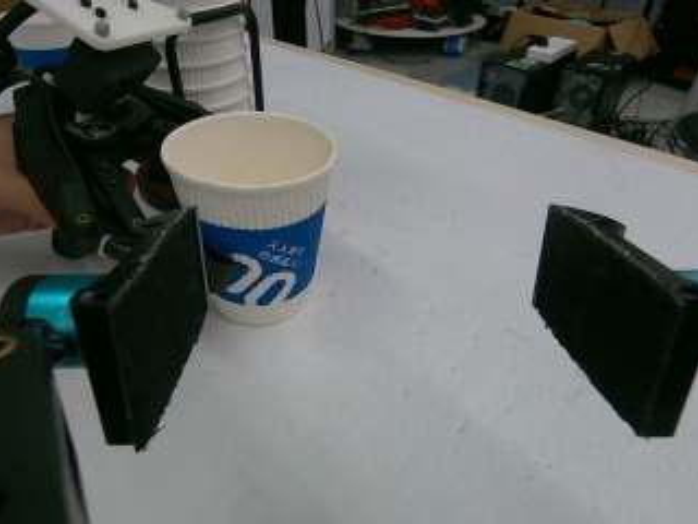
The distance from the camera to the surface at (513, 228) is 33 centimetres.
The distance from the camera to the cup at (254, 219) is 20 centimetres.
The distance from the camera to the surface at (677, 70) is 236 centimetres.
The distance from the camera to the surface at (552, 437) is 21 centimetres.
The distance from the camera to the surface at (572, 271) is 10 centimetres.
